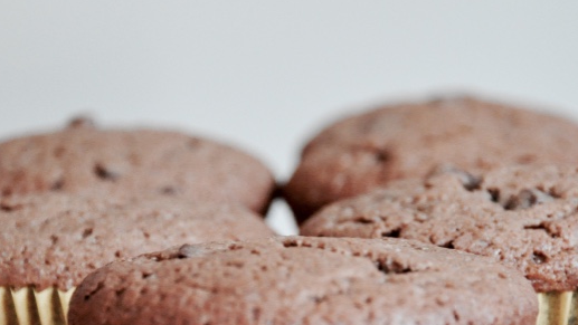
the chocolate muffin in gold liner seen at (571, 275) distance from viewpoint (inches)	13.9
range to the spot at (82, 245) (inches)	14.4
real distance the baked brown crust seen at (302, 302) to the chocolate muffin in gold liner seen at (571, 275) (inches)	2.8
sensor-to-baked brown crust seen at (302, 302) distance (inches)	11.8
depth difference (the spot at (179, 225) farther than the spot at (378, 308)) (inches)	2.9
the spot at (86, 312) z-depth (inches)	12.4
